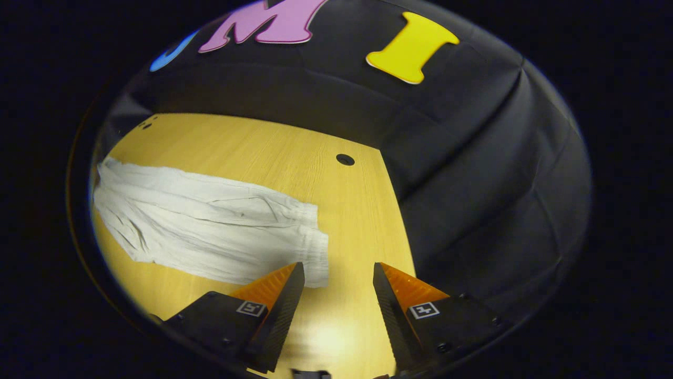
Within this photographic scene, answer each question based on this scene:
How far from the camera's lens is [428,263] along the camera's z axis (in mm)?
560

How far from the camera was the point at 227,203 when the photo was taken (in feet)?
0.787

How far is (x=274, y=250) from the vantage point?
0.212 meters

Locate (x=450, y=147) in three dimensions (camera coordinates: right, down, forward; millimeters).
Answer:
(411, -191, 494)

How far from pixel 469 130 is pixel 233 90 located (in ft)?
2.572

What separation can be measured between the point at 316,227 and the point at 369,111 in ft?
1.310

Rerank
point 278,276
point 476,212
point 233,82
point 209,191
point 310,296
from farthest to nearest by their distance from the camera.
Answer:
point 476,212
point 233,82
point 209,191
point 310,296
point 278,276

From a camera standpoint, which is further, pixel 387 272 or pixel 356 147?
pixel 356 147

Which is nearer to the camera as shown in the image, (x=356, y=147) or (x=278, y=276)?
(x=278, y=276)

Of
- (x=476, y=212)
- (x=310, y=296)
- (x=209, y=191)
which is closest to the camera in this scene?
(x=310, y=296)

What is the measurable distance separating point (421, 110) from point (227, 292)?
0.642 m

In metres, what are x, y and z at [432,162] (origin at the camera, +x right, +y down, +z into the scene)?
(0.359, -0.135, 0.556)

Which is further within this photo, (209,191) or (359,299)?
(209,191)

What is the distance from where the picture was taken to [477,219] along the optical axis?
1.398 feet

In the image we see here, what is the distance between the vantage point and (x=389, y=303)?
0.261 feet

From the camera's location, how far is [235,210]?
23.8cm

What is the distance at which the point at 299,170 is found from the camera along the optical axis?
1.170 ft

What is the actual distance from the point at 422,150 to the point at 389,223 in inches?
15.31

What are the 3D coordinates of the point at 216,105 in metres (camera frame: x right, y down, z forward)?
(-0.402, -0.333, 0.375)

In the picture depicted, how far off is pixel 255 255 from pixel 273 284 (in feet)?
0.402

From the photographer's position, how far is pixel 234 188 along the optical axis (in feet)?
0.885

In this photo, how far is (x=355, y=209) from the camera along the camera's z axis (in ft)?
1.029

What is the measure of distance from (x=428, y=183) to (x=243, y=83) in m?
0.731
